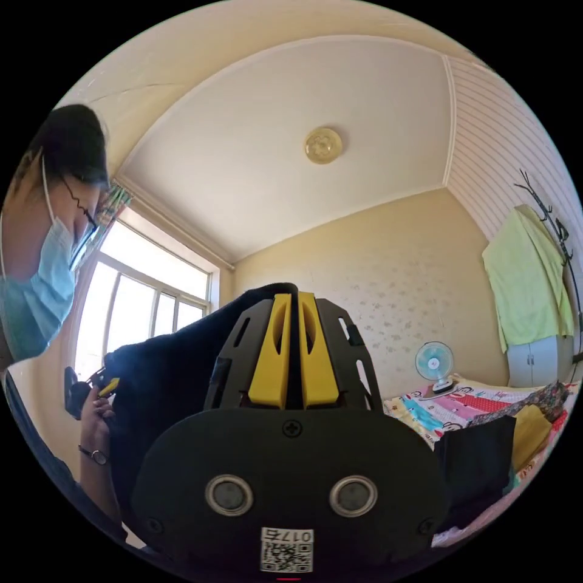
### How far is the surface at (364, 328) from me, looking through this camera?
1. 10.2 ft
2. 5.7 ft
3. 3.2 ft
2

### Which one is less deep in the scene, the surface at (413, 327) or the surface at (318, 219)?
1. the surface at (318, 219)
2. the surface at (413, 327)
2

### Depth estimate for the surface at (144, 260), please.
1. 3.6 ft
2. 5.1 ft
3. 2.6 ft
2

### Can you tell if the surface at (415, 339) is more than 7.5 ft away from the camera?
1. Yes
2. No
2

